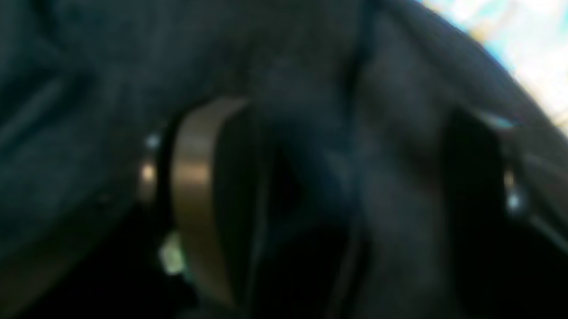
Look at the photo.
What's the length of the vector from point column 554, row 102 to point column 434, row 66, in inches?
1.4 inches
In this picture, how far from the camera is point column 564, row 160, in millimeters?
124 millimeters
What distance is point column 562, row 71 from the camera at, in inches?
5.1 inches
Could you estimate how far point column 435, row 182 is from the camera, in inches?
4.8 inches
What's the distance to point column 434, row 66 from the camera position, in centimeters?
12.8 centimeters
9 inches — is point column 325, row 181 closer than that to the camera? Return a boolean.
true
